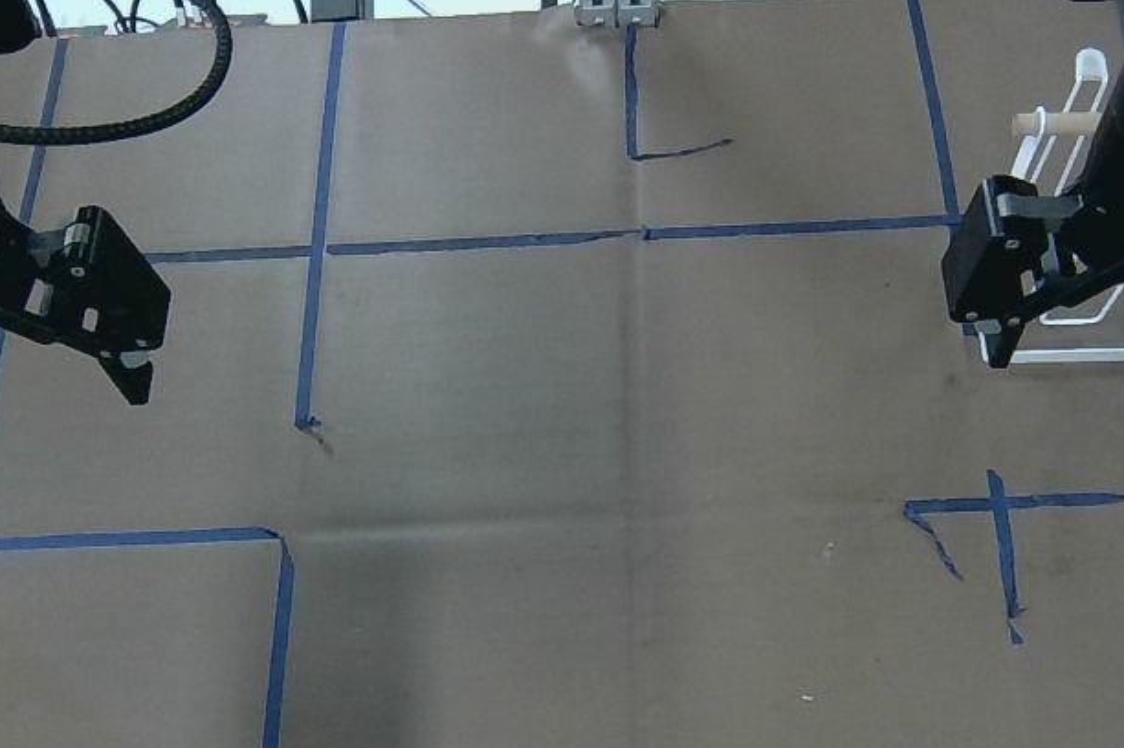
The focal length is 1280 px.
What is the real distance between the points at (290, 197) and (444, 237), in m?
0.14
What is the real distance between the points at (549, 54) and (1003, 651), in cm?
61.1
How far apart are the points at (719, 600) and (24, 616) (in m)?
0.47
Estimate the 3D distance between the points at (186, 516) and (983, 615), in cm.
55.3
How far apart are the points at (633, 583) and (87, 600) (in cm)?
37.7
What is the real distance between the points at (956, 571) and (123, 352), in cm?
55.0
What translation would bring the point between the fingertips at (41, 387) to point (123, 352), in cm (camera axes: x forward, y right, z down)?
-3.6, 5.0, -1.0
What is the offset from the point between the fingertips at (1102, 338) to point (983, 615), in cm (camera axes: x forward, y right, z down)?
28.7, 3.2, 13.7
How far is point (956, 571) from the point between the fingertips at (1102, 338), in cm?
32.4
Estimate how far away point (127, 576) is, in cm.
89.1
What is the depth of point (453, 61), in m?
1.07
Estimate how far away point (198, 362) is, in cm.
95.7
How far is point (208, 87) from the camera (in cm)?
108.8
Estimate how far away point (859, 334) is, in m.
0.94
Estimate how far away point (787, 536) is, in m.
0.87
